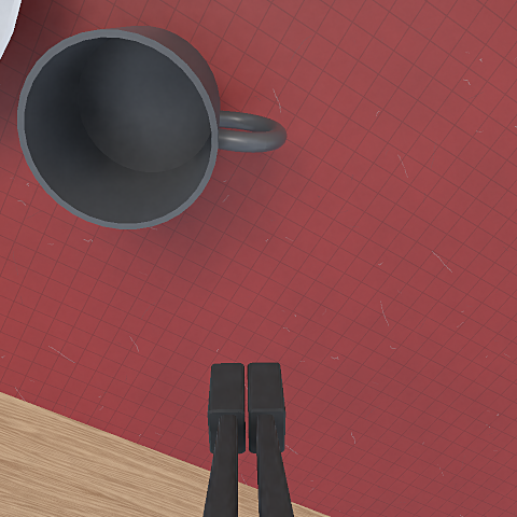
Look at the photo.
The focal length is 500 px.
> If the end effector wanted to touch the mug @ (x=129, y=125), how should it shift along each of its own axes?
7.0 cm to the left, 2.9 cm up, 20.6 cm forward
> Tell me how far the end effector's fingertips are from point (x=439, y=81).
25.4 cm
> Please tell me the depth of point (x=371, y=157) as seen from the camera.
32.9 cm
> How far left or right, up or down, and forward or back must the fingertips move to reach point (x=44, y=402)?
16.4 cm to the left, 19.5 cm down, 20.6 cm forward
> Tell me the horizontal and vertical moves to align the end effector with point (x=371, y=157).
8.5 cm to the right, 0.6 cm up
